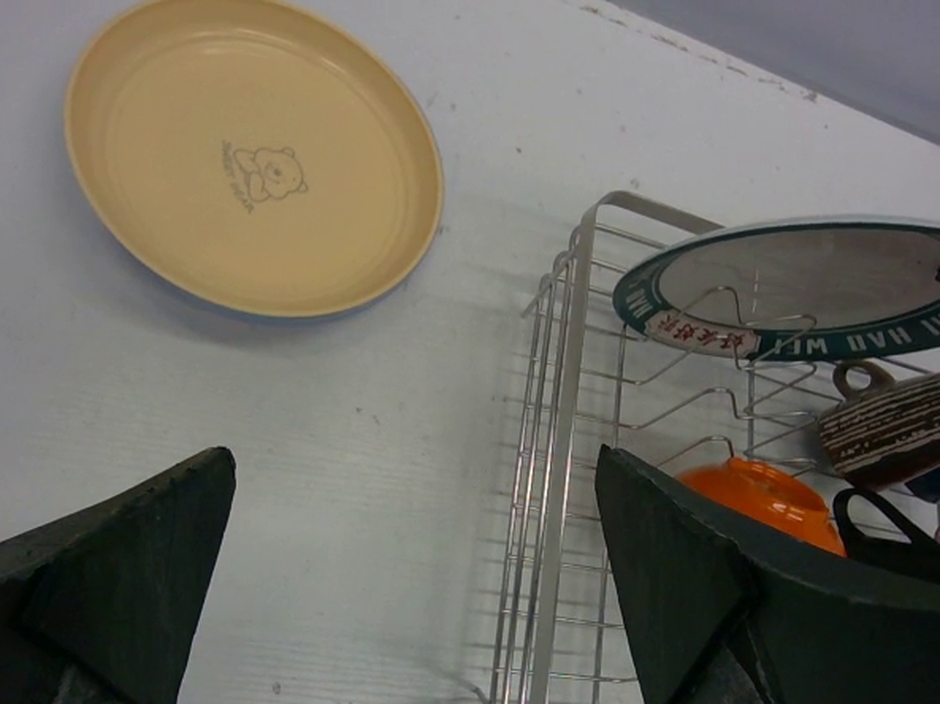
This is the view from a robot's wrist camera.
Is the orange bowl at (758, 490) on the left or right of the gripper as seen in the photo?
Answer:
Right.
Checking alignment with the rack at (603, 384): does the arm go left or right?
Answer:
Right.
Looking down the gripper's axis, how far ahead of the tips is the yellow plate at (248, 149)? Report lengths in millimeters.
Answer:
250 mm.
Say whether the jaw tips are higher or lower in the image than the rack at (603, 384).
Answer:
Lower.
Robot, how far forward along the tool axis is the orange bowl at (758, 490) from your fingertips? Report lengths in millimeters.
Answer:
93 mm.
